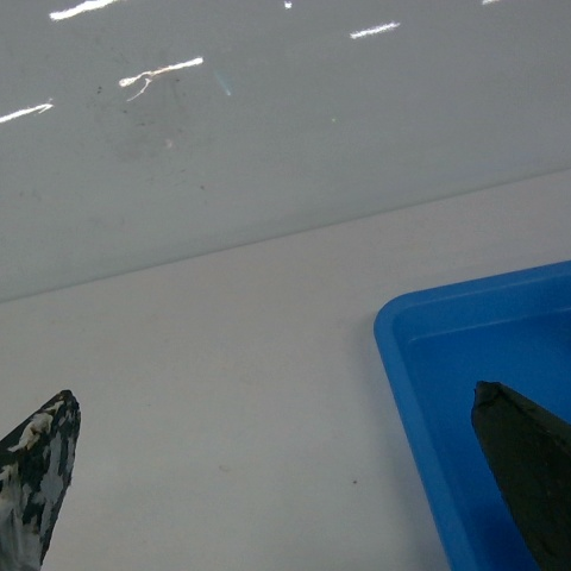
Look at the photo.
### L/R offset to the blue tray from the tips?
19.4 centimeters right

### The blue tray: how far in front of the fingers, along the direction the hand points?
22.6 centimeters

